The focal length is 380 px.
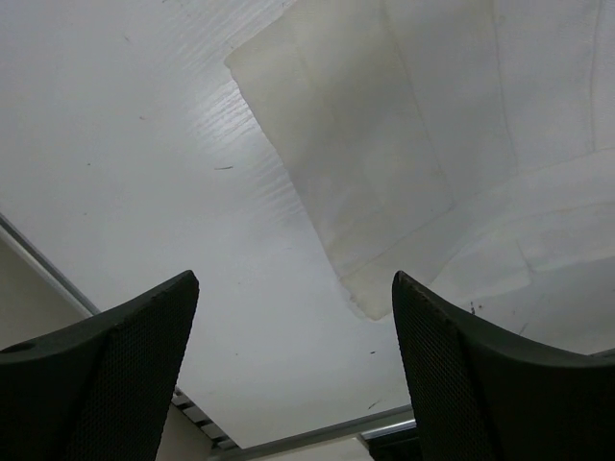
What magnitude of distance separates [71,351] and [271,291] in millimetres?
207

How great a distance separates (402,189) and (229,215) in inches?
4.44

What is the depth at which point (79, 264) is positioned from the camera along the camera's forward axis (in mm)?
293

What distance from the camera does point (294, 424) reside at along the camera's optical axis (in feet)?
1.151

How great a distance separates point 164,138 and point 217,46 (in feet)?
0.214

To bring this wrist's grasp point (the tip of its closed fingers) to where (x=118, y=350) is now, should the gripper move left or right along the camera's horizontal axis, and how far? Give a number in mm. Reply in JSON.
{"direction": "left", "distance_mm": 38}

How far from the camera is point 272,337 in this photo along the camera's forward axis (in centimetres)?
30.1

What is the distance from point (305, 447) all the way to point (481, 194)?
28.2 centimetres

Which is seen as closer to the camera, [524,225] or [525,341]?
[525,341]

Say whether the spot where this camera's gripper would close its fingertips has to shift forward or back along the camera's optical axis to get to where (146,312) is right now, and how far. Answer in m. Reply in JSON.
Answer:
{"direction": "back", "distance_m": 0.048}

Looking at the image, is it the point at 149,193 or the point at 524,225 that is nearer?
the point at 524,225

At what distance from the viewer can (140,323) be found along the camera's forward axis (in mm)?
98

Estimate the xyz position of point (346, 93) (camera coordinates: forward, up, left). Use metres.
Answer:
(0.205, 0.076, -0.021)

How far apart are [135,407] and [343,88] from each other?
176mm

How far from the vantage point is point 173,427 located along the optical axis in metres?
0.382

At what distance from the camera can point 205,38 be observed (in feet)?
0.660

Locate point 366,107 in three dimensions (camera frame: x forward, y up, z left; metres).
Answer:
(0.206, 0.070, -0.032)

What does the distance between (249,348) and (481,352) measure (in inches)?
10.27

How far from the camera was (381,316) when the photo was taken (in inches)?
10.80

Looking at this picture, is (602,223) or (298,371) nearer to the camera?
(602,223)

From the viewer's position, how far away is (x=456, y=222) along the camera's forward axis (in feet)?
0.757

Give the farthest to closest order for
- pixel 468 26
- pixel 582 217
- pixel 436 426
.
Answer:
pixel 582 217
pixel 468 26
pixel 436 426

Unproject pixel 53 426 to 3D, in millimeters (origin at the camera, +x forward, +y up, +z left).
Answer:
(66, -34, 45)

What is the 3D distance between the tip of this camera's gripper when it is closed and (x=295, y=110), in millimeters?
107

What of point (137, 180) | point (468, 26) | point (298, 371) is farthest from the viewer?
point (298, 371)

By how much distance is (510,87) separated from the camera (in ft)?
0.626

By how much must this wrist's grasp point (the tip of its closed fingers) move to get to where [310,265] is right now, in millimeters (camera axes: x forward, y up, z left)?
(113, -5, -8)
